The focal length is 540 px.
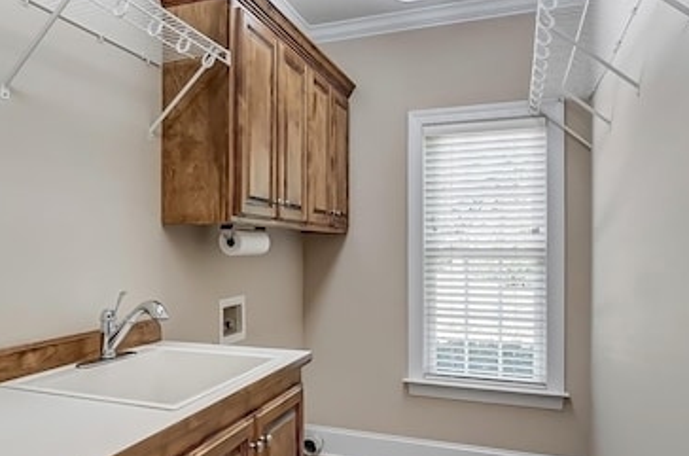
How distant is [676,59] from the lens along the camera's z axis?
4.77ft

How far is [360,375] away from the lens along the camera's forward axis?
346cm

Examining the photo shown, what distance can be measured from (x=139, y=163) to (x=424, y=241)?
1910mm

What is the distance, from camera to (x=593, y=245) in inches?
118

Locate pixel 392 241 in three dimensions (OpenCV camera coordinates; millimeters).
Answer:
(288, 80, 3418)

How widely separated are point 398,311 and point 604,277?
1210mm

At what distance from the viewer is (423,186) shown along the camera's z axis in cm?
336

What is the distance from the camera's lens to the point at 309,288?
356 cm

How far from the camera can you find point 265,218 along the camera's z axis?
229 centimetres

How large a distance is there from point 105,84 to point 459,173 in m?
2.15

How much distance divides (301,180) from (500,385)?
166cm

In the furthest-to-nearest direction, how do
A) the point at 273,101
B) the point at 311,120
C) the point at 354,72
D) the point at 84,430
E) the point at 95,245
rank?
the point at 354,72
the point at 311,120
the point at 273,101
the point at 95,245
the point at 84,430

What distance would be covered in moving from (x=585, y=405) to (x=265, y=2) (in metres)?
2.65

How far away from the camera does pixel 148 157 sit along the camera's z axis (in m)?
2.00

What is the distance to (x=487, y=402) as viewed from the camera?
3.22m

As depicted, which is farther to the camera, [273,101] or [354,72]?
[354,72]

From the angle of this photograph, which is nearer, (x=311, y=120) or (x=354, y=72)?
(x=311, y=120)

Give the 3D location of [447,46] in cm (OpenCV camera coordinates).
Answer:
(61, -109, 331)

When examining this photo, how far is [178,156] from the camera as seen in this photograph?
206 cm

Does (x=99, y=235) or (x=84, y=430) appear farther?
(x=99, y=235)

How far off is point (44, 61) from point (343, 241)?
7.31 feet

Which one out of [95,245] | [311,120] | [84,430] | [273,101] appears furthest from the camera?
[311,120]

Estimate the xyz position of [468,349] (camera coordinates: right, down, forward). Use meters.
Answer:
(0.72, 0.72, 3.30)
